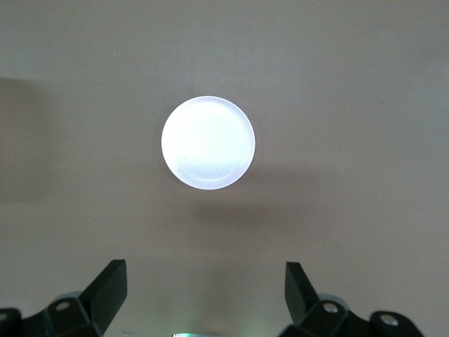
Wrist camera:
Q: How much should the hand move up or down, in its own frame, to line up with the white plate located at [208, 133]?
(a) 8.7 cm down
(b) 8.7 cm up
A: (b) 8.7 cm up
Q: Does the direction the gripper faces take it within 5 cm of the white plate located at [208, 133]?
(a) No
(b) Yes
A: (a) No
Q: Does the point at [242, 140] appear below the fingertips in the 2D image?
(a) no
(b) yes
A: (a) no
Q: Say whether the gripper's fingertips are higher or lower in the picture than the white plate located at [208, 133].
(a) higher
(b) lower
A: (b) lower
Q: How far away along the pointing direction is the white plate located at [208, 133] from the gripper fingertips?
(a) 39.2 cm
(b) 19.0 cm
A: (a) 39.2 cm
